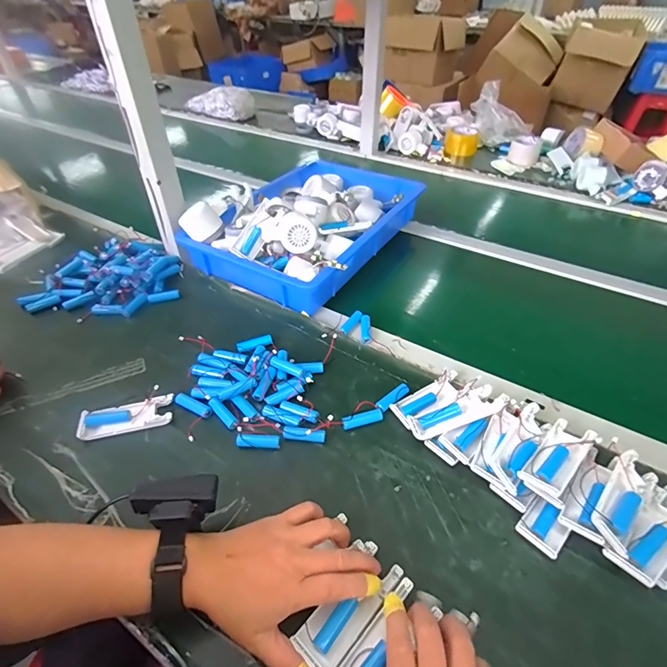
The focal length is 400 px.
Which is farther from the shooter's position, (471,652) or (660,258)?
(660,258)

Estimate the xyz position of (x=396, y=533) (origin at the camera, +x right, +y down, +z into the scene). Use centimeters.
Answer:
(6.3, 19.9, 39.6)

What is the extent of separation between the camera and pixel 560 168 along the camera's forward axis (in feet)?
3.357

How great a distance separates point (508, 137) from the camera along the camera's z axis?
3.684ft

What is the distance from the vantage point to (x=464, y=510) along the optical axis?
1.353ft

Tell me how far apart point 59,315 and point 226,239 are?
0.291 meters

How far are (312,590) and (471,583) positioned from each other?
0.152 meters

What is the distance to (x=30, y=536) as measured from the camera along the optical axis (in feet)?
1.018

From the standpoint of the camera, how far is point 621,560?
0.353m

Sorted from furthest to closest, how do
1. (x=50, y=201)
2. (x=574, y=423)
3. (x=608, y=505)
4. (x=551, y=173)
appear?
1. (x=551, y=173)
2. (x=50, y=201)
3. (x=574, y=423)
4. (x=608, y=505)

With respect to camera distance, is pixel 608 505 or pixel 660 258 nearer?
pixel 608 505

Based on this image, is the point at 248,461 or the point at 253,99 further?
the point at 253,99

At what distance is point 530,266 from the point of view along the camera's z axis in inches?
27.93

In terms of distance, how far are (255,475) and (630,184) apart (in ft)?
3.383

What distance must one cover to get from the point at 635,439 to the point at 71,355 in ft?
2.522

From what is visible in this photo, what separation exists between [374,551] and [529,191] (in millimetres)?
937

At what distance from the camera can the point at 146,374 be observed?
548 mm

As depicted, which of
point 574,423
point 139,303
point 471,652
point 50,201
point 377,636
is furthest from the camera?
point 50,201

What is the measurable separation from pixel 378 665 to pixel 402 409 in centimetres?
25.2

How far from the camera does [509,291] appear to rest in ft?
2.386

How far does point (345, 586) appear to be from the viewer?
325mm

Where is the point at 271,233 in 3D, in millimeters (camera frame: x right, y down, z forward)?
(-97, -157, 628)

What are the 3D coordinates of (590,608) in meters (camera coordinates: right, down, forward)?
(0.224, 0.240, 0.348)
